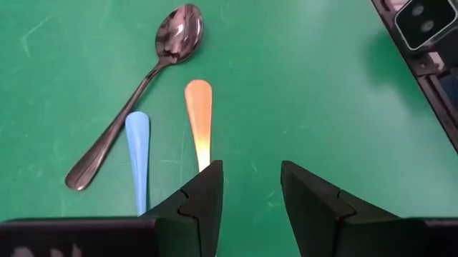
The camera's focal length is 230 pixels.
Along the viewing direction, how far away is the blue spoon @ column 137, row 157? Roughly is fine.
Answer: The camera is 17 cm from the blue spoon @ column 137, row 157.
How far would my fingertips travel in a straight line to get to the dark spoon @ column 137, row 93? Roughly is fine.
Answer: About 12 cm from the dark spoon @ column 137, row 93.
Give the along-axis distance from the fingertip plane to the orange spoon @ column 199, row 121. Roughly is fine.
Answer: 8 cm ahead.
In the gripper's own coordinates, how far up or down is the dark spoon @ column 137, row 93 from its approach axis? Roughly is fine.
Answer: The up/down move of the end effector in its own frame that lines it up with the dark spoon @ column 137, row 93 is 2 cm up.
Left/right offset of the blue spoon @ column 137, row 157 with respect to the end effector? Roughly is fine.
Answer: Around 8 cm left.
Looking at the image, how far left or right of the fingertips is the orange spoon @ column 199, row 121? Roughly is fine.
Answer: Close to 4 cm left.
